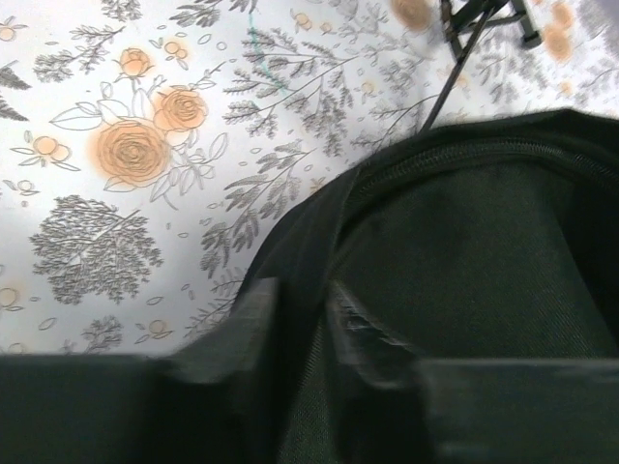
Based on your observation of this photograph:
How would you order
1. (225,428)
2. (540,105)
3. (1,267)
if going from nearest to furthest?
(225,428), (1,267), (540,105)

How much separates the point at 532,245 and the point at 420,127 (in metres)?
0.152

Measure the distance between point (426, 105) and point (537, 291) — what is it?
18.8 centimetres

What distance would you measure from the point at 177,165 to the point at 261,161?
0.173 feet

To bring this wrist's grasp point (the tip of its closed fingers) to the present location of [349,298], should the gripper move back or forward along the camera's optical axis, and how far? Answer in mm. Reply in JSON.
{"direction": "back", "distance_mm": 29}

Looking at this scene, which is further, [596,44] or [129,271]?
[596,44]

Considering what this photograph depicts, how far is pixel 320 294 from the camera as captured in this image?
12.7 centimetres

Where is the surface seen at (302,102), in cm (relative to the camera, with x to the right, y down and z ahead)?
(-0.5, -9.0, 29.0)

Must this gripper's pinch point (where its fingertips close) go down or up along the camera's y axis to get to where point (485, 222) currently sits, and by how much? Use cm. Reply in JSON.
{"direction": "up", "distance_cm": 2.5}

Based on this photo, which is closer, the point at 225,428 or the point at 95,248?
the point at 225,428

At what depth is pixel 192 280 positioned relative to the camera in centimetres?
23.6

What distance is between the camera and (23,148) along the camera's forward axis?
216 mm

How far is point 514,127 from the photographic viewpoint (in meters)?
0.200

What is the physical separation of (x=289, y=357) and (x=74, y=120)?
191 mm

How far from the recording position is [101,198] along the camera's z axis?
0.741 feet

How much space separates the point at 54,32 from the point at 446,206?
0.238 meters

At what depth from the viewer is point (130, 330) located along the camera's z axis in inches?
8.56

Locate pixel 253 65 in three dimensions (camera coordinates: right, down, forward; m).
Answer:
(-0.038, -0.113, 0.281)

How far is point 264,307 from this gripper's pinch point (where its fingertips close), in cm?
3.9

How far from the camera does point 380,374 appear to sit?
0.066 m

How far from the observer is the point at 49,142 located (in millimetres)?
222

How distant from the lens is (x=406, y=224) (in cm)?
19.9

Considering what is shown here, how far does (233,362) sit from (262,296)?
0.148 feet

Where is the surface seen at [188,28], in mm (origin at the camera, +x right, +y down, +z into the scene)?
(-79, -132, 268)

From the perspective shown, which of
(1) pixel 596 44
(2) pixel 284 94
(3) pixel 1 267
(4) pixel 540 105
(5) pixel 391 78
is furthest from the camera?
(1) pixel 596 44

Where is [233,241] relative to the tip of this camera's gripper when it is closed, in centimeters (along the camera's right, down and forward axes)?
(-4.2, -1.5, 10.1)

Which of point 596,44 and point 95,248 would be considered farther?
point 596,44
